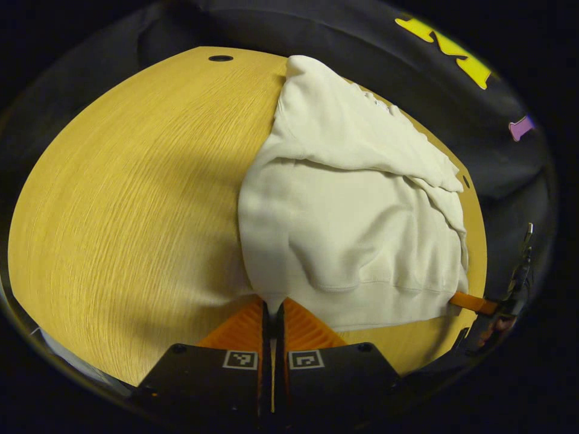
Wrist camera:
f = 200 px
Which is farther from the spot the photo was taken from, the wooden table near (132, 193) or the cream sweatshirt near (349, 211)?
The cream sweatshirt.
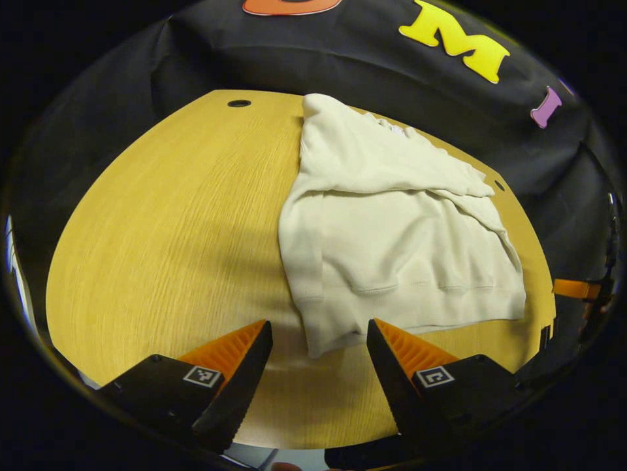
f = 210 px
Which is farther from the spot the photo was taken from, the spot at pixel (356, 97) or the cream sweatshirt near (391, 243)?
The spot at pixel (356, 97).
